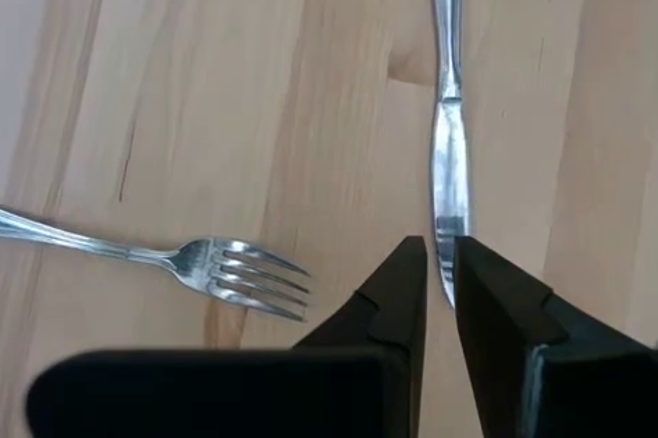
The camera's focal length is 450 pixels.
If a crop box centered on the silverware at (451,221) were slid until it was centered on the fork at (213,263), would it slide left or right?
left
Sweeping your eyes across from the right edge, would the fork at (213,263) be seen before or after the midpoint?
after
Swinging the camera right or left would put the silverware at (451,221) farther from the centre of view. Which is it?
left
